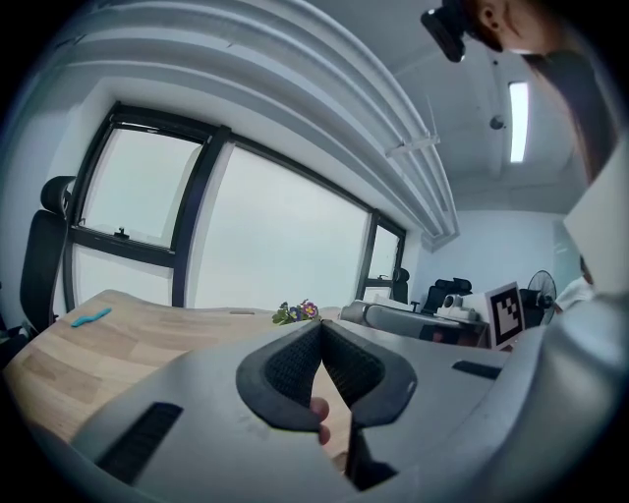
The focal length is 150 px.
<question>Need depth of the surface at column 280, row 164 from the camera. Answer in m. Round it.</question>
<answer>1.05</answer>
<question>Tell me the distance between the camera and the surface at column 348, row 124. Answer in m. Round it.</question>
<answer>0.84</answer>
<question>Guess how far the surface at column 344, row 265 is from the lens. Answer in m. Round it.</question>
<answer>1.55</answer>
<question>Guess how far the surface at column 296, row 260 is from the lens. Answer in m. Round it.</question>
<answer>1.23</answer>
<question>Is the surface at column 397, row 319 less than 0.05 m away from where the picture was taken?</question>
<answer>no</answer>
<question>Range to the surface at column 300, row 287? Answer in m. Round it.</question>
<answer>1.27</answer>
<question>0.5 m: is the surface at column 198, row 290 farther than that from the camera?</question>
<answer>yes</answer>
